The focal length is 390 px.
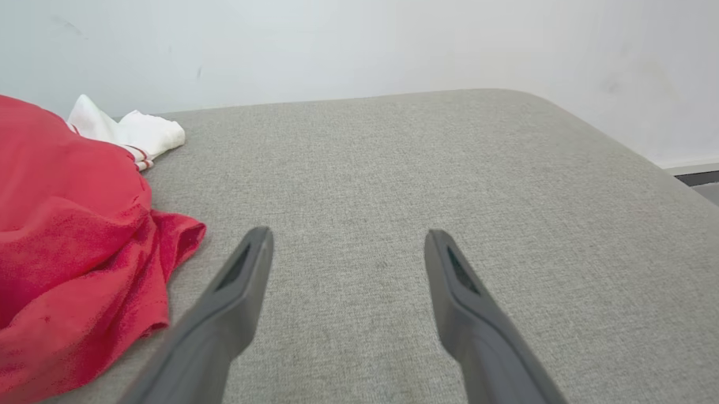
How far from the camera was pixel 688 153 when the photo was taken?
2.852 feet

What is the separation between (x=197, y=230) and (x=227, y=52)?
1.392 feet

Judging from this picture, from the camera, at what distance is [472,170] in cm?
29.9

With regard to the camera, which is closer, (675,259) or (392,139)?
(675,259)

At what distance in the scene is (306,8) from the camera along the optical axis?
0.542m

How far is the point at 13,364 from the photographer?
0.450 feet

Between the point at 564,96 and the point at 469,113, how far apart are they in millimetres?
420

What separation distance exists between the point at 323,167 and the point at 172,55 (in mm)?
394

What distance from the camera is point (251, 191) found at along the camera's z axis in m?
0.266

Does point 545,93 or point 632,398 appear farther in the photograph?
point 545,93

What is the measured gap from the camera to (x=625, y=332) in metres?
0.192

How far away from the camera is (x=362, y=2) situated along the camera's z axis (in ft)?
1.815

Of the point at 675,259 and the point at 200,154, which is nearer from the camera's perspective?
the point at 675,259

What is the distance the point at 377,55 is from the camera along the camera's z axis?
0.602 meters

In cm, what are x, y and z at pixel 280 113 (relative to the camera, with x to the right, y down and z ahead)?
(-8.4, -9.2, 39.9)

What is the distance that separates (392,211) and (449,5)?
46.2 centimetres

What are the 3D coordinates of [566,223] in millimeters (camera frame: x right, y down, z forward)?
(133, 14, 254)

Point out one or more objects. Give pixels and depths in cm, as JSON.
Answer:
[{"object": "garment", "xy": [7, 248], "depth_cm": 14.8}]
